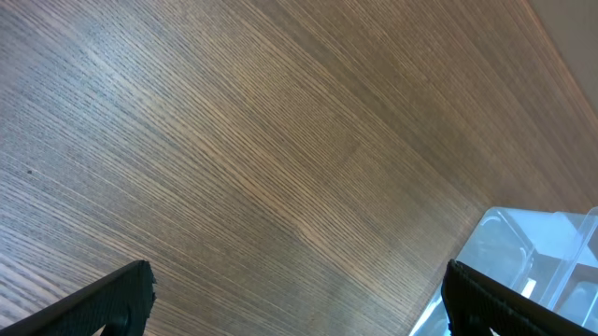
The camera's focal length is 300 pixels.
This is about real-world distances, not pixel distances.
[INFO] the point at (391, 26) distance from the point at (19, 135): 299 millimetres
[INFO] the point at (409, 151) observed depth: 296 millimetres
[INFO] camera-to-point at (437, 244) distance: 315 millimetres
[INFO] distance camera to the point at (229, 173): 233 millimetres
